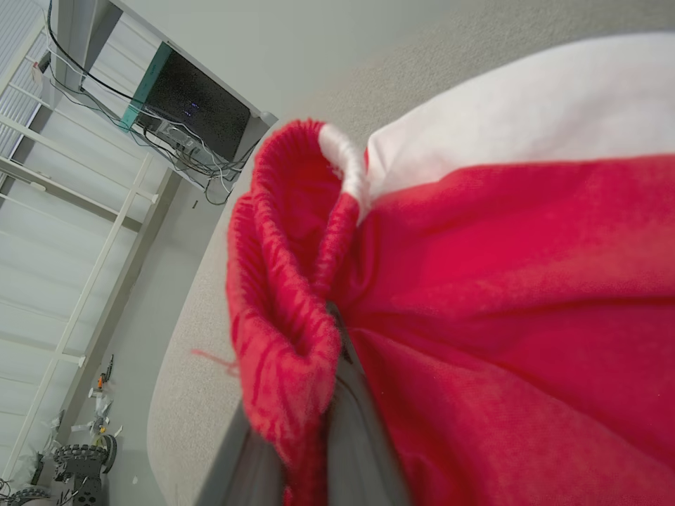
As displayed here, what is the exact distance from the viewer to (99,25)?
2.594 feet

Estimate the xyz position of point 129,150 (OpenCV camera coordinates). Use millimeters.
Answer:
(-1115, -555, 1734)

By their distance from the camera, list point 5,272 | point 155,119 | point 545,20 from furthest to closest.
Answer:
point 5,272 → point 155,119 → point 545,20

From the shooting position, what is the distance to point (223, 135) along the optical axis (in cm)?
123.7

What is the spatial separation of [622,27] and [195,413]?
39.5 centimetres

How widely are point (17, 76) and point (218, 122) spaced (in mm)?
1081

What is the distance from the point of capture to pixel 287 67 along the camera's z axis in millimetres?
668

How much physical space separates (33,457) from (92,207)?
1.397 metres

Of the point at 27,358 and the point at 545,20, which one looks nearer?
the point at 545,20

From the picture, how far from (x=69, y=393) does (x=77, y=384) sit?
6.9 cm

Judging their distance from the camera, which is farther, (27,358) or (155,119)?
(27,358)

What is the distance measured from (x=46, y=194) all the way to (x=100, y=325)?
0.763 m

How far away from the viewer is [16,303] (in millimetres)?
1599

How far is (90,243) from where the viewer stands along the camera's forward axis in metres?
1.742

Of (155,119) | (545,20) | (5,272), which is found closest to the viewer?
(545,20)

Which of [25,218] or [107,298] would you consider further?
[107,298]

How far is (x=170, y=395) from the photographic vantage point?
0.360 metres

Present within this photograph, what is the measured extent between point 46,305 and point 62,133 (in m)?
0.909

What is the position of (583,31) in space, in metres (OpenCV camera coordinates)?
(0.140, -0.126, 0.203)

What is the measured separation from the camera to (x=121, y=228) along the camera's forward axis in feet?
5.892

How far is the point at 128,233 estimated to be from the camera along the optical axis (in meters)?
1.821

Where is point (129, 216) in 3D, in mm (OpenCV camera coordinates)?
(-1157, -206, 1805)

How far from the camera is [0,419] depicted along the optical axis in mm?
1564
